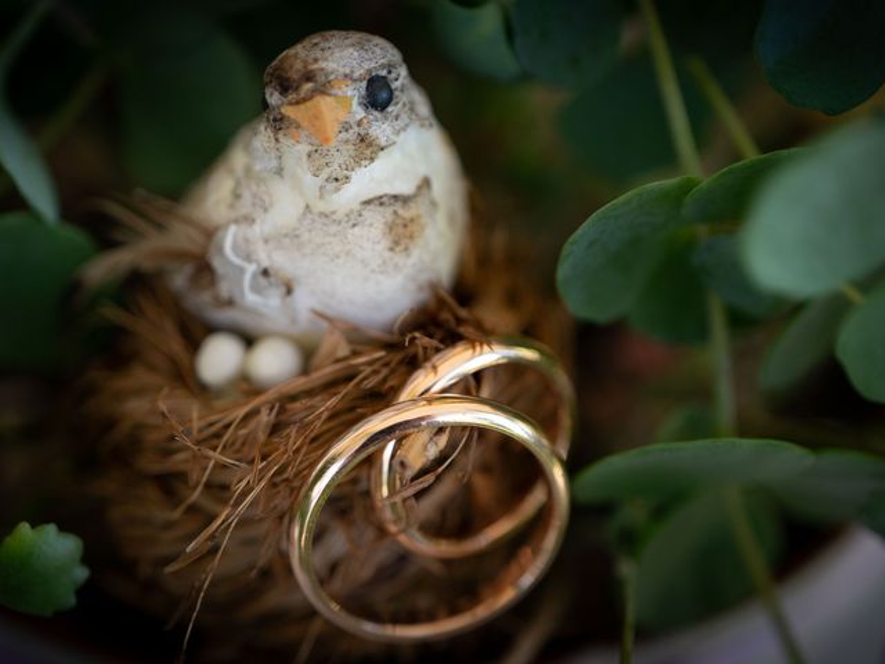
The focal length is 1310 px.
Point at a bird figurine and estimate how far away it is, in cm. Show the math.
Pixel: (324, 209)
Edges: (219, 386), (401, 57)
Size in pixels = √((401 - 219)² + (386 - 57)²) = 376 px
Physical size ≈ 3.0 cm
Depth = focal length · physical size / size in pixels = 1310 · 3.0 / 376 = 10.5 cm
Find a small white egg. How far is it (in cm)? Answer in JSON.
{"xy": [273, 361], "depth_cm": 10.6}
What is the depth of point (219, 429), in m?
0.10
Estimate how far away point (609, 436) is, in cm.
14.3
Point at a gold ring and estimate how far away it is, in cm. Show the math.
Pixel: (372, 444)
Edges: (292, 566), (555, 453)
Size in pixels = √((555 - 292)² + (566 - 453)²) = 286 px
Physical size ≈ 2.1 cm
Depth = focal length · physical size / size in pixels = 1310 · 2.1 / 286 = 9.6 cm
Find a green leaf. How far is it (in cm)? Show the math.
Pixel: (686, 466)
Edges: (573, 486), (811, 453)
Size in pixels = √((811 - 573)² + (486 - 453)²) = 240 px
Physical size ≈ 1.9 cm
Depth = focal length · physical size / size in pixels = 1310 · 1.9 / 240 = 10.4 cm
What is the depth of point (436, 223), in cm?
10.6
